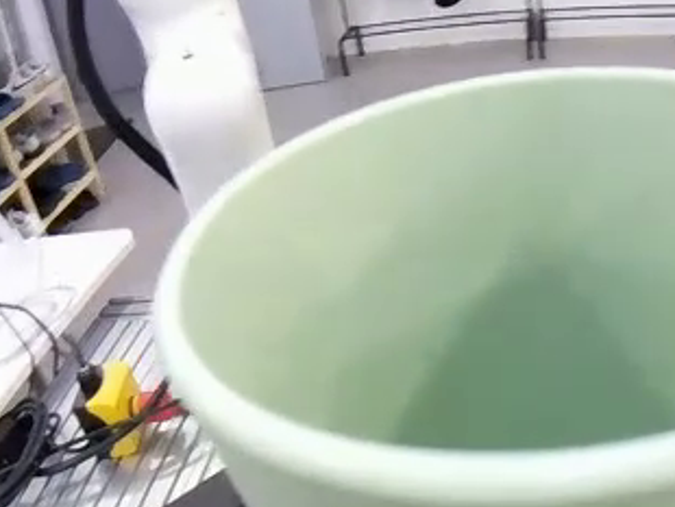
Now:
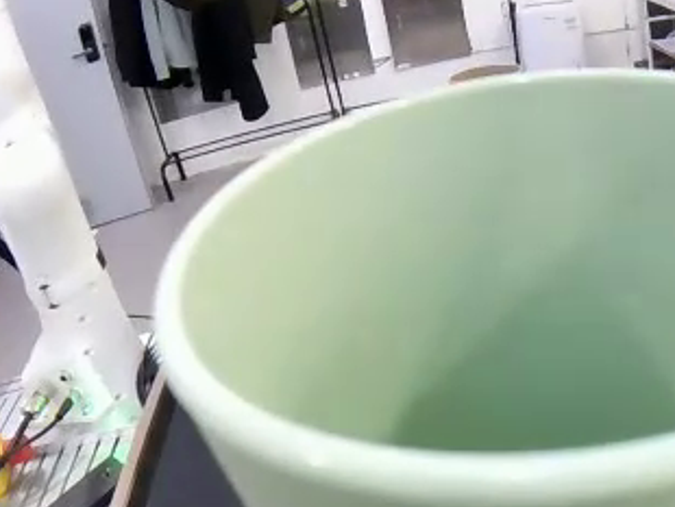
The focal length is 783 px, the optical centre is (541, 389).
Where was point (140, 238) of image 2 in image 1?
[308, 109]
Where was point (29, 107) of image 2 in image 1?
[216, 1]
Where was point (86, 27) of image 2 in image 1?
out of view
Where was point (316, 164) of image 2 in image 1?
moved
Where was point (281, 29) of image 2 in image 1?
out of view
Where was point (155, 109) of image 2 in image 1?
out of view
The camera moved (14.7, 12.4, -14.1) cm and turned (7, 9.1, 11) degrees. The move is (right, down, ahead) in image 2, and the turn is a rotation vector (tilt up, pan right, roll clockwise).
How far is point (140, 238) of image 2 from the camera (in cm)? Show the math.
In image 1: (308, 109)
Lens distortion: too large to triangulate
Depth ≈ 354.1 cm
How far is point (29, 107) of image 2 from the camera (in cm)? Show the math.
In image 1: (216, 1)
Lens distortion: too large to triangulate
Depth ≈ 72.3 cm
